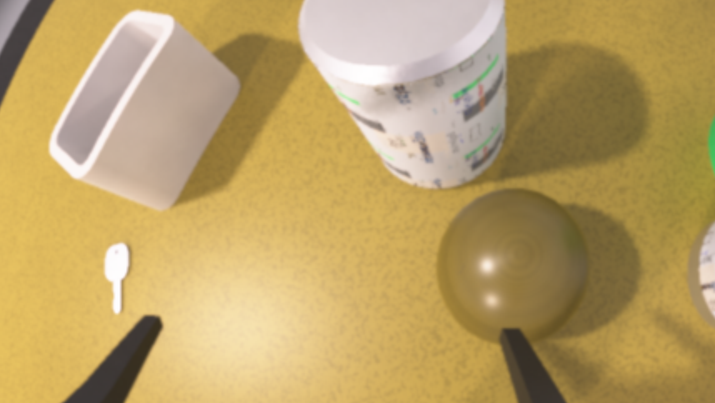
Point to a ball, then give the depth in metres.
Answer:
(512, 265), 0.134 metres

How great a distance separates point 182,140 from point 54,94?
0.996 feet

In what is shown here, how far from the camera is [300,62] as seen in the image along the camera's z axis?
0.276 m

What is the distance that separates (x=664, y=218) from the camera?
17.6 cm

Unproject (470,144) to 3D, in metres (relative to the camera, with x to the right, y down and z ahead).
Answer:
(0.048, -0.025, 0.172)

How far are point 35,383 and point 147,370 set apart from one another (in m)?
0.177

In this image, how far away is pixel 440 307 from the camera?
0.661ft

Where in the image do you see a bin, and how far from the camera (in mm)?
(149, 112), 227 mm

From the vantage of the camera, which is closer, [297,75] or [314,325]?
[314,325]

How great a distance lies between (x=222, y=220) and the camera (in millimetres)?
258

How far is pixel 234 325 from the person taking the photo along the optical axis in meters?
0.234

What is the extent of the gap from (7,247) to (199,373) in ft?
1.096

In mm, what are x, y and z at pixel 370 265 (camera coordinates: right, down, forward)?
(7, 34, 219)

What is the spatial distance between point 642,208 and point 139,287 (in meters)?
0.326

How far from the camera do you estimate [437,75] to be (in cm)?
12.1

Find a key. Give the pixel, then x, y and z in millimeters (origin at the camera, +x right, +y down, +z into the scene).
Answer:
(117, 270), at (-183, 49, 275)

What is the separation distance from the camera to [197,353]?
237mm

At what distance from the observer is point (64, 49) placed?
0.429 m

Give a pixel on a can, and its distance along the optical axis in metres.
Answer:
(415, 54), 0.119 metres
